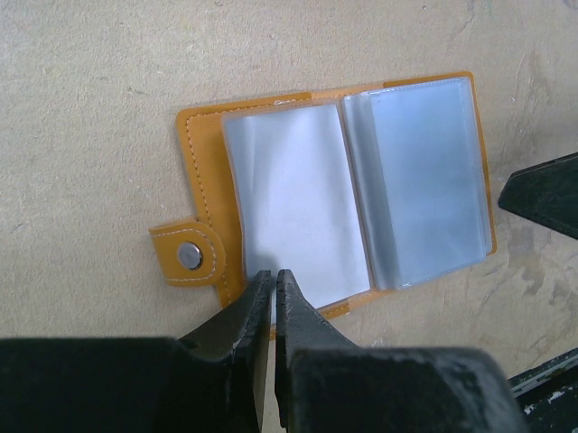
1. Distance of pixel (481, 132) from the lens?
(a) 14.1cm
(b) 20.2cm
b
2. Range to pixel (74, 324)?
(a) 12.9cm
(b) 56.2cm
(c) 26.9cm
a
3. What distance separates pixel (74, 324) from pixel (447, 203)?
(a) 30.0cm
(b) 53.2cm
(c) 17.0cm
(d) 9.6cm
c
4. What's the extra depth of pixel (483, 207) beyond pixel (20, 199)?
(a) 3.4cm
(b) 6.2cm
b
